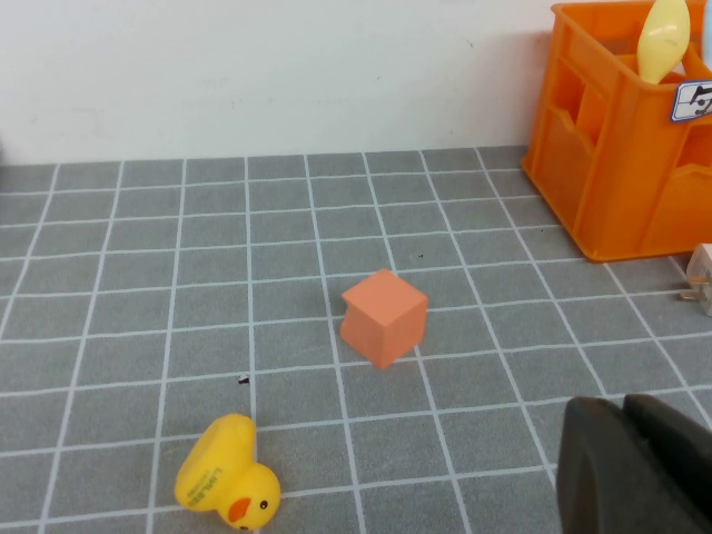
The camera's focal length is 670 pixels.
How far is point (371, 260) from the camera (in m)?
0.46
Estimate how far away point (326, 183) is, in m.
0.54
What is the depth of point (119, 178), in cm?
53.3
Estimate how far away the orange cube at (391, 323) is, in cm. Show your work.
True span ≈ 5.3 cm
Edges: (347, 290), (417, 343)
Span in pixels = sqrt((417 - 347)^2 + (343 - 290)^2) = 88 px
Depth = focal length * true span / span in pixels = 670 * 5.3 / 88 = 40.4 cm
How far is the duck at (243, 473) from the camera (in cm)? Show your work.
True span ≈ 4.5 cm
Edges: (190, 451), (279, 488)
Span in pixels = sqrt((279 - 190)^2 + (488 - 451)^2) = 96 px
Depth = focal length * true span / span in pixels = 670 * 4.5 / 96 = 31.4 cm
